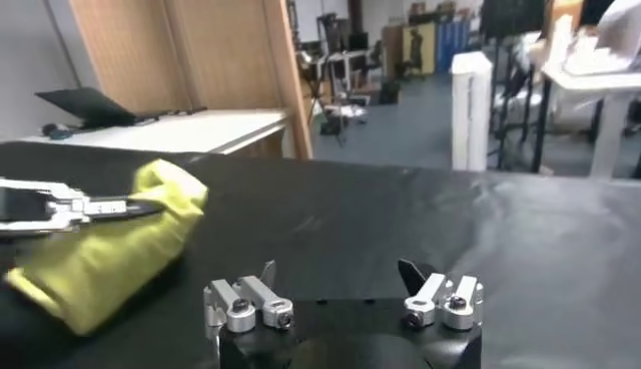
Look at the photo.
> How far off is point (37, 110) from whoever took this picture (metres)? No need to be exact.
2.88 metres
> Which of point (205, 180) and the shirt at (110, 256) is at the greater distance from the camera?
point (205, 180)
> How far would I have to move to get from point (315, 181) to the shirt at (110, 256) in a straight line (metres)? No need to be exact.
0.37 metres
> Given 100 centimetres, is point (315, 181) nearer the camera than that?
yes
